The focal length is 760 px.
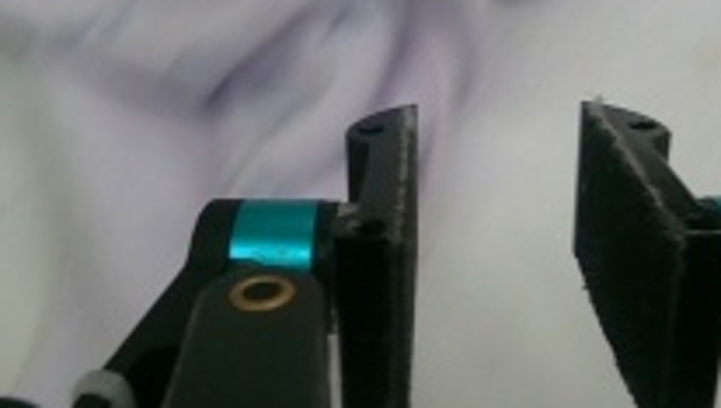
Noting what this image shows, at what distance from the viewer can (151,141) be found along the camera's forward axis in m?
0.20

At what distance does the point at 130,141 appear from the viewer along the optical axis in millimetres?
199

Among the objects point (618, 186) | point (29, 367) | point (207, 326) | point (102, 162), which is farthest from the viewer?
point (102, 162)

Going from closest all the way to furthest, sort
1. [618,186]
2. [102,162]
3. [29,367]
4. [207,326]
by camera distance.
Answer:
[207,326], [618,186], [29,367], [102,162]

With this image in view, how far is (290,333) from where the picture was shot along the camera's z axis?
64mm

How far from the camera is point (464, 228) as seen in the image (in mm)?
183

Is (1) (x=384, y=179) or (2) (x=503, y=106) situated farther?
(2) (x=503, y=106)

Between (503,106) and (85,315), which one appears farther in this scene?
(503,106)

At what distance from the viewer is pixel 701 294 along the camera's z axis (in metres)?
0.07

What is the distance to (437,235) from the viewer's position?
183mm

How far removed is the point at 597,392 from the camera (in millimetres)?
158

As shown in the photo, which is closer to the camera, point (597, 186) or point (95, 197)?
point (597, 186)

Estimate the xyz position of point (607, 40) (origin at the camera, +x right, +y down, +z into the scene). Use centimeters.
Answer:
(7.2, -4.7, 21.2)

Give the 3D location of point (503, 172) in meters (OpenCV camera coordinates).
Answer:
(0.037, -0.008, 0.191)

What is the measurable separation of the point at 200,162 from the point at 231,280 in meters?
0.13

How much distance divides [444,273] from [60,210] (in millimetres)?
98

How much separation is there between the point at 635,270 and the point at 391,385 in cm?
3.0

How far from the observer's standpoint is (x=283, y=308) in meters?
0.07

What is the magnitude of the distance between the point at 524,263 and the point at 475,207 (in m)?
0.02

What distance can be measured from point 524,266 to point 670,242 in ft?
0.34

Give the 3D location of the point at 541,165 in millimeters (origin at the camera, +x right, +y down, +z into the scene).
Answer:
(46, -10, 191)

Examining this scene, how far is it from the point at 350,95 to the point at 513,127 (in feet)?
0.14

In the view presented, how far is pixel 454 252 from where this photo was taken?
180 millimetres
